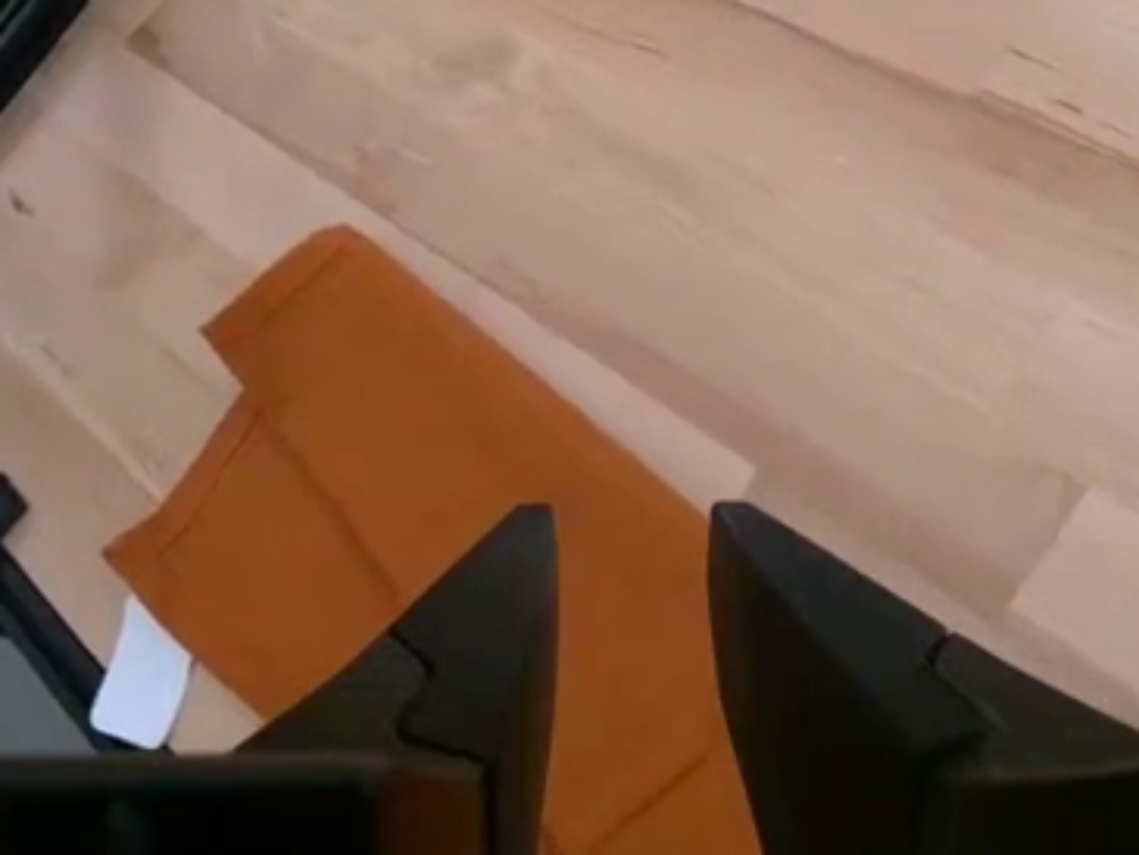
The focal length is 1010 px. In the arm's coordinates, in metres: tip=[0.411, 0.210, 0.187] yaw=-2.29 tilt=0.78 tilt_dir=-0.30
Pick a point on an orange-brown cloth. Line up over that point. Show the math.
Orange-brown cloth: at (394, 435)
Spot straight below the gripper: (850, 655)
Gap right in the image ≈ -0.147 m
Gap up in the image ≈ 0.076 m
Image right, in the arm's axes = (cos(yaw), sin(yaw)) = (cos(-2.29), sin(-2.29)) = (-0.659, -0.752)
Image up, in the arm's axes = (-sin(yaw), cos(yaw)) = (0.752, -0.659)
Move = gap right * image right + gap up * image up = -0.147 * (-0.659, -0.752) + 0.076 * (0.752, -0.659) = (0.154, 0.060) m
New position = tip + move = (0.411, 0.210) + (0.154, 0.060) = (0.565, 0.270) m
Distance to move = sqrt(0.154^2 + 0.060^2) = 0.165 m
Lined up to begin with (within 0.02 m)? 0.165 >= 0.02, so no
